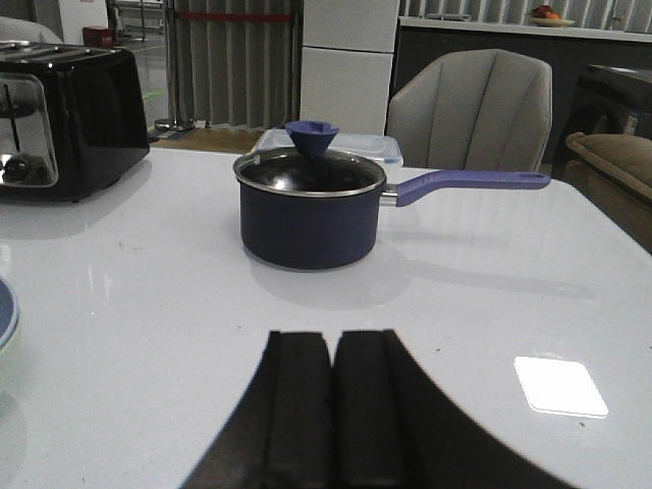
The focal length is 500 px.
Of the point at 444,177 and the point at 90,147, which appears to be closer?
the point at 444,177

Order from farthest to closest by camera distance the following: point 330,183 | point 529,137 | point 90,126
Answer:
point 529,137, point 90,126, point 330,183

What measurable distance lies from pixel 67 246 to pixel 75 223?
61mm

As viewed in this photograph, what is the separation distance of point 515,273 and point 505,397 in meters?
0.213

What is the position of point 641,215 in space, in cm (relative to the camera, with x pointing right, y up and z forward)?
(79.6, 4.3, 126.4)

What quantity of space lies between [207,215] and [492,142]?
1.082 metres

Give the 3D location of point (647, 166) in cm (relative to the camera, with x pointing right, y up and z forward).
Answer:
(83.7, 17.1, 130.5)

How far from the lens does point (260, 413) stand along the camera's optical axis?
0.085 metres

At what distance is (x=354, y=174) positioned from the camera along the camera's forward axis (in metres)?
0.553

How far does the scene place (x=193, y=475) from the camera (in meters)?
0.071

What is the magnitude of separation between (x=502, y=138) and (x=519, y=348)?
1.152 metres

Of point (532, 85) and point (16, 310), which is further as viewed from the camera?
point (532, 85)

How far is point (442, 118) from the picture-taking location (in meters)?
1.554

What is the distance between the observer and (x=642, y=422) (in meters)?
0.362

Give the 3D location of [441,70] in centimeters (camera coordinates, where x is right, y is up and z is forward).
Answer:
(36.3, 49.4, 153.8)

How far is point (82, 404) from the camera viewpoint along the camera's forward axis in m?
0.348

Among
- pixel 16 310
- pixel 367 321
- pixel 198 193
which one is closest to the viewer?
pixel 16 310

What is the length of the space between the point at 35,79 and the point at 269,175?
0.299 metres

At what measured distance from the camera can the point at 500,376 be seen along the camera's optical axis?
40.0 cm

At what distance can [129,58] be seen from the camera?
0.759m

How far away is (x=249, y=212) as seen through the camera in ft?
1.770

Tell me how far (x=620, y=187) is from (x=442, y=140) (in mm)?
506

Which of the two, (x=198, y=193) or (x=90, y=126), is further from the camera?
(x=198, y=193)
